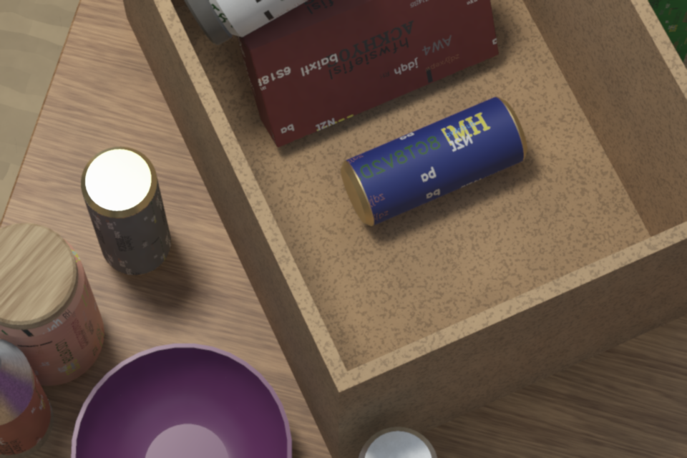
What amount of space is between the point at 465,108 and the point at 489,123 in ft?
0.213

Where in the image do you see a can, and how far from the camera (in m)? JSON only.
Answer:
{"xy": [434, 160], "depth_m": 1.456}

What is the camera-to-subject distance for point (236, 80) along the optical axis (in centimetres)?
153.4

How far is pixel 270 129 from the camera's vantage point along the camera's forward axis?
149.3cm

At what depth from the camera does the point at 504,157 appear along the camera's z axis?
1.471 m

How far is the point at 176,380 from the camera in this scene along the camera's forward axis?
56.43 inches

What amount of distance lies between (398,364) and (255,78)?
312 millimetres

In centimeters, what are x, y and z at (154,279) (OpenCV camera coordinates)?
(-14.2, 3.8, 148.2)

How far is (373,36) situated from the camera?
1463mm

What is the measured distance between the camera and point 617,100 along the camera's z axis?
1.432m

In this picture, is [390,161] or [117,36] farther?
[117,36]

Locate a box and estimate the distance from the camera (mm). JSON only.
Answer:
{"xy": [358, 56], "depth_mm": 1471}

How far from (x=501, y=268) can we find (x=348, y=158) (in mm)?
145

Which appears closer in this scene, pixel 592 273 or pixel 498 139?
pixel 592 273

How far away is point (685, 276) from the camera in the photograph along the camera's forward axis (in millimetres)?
1359

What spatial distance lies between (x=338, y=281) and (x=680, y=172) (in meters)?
0.274

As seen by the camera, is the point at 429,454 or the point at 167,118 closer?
the point at 429,454

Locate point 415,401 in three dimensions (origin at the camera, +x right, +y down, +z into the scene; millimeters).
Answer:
(49, 117, 1341)

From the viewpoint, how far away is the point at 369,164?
145.5 cm
